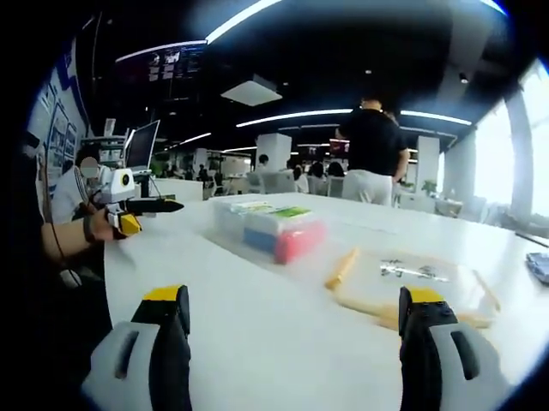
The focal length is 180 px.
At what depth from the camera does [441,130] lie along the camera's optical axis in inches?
129.04

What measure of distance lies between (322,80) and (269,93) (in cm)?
108.0

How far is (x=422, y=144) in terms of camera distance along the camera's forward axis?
3.678 m

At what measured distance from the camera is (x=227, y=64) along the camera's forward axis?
2.256 m

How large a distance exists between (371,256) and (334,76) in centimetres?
346.5

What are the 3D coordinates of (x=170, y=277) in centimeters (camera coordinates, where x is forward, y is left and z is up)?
(18.7, 16.4, -9.2)

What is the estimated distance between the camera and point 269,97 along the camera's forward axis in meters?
3.227

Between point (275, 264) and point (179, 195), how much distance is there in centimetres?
206.7

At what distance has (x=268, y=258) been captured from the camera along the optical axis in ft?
0.946

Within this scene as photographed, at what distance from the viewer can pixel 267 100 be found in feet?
11.165

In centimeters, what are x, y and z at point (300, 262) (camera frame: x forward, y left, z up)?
(28.2, -1.1, -8.7)

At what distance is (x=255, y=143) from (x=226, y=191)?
190.5cm

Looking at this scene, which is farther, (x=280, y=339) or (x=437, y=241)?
(x=437, y=241)

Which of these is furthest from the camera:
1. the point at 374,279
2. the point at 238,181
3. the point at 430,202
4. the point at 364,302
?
the point at 238,181

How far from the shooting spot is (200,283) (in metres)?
0.192

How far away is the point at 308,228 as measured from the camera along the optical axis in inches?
12.60

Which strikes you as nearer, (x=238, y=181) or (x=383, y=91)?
(x=383, y=91)

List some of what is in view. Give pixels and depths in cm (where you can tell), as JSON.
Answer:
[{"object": "white table", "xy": [274, 334], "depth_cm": 13.4}, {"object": "clear box", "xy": [270, 231]}]
